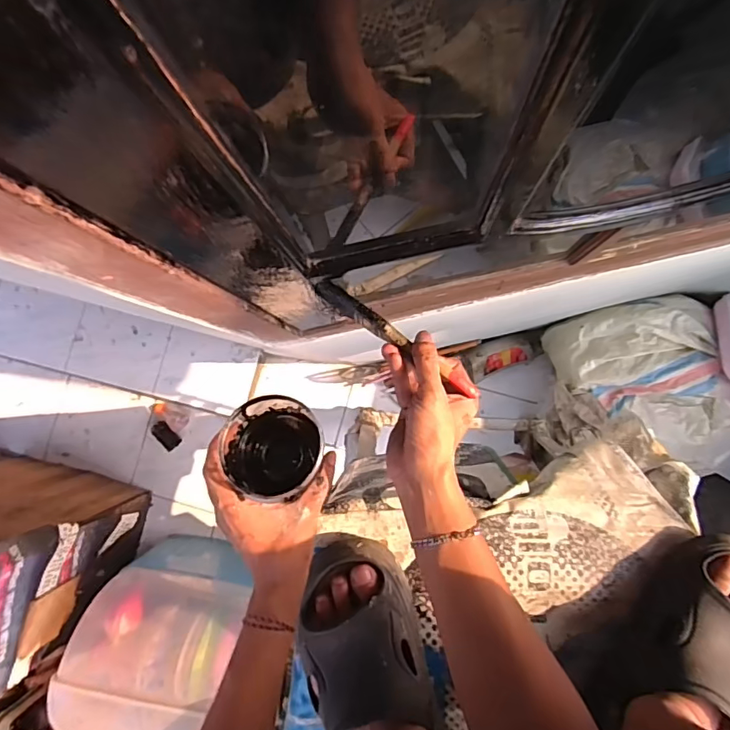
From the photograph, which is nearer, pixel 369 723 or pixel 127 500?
pixel 369 723

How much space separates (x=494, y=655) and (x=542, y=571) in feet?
0.664

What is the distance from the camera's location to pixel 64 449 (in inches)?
64.45

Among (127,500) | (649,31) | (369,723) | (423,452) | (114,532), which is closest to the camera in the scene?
(423,452)

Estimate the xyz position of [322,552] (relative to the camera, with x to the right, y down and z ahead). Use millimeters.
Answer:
(-41, 191, 509)

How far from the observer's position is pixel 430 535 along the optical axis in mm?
378

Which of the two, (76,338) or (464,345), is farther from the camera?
(76,338)

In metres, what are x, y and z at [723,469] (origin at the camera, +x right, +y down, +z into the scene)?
(0.860, 0.246, 1.112)

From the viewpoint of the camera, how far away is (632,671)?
1.528ft

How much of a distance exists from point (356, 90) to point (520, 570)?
19.79 inches

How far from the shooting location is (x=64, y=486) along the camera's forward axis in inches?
56.78

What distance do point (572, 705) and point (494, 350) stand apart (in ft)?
3.836

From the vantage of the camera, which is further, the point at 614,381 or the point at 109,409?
the point at 109,409

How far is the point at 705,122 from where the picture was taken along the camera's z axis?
1.132 metres

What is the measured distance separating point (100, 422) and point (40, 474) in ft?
0.715

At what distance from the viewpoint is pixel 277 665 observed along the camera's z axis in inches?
15.76

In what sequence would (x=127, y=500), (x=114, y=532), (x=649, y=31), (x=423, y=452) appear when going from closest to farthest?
(x=423, y=452), (x=649, y=31), (x=114, y=532), (x=127, y=500)

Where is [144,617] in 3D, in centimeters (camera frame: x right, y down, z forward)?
(-53.8, 61.6, 125.7)

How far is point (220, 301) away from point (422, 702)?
41.7cm

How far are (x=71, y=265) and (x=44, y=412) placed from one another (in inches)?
65.77

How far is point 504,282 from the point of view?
58.2cm

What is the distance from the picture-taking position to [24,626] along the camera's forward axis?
1.157 meters

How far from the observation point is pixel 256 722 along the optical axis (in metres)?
0.383
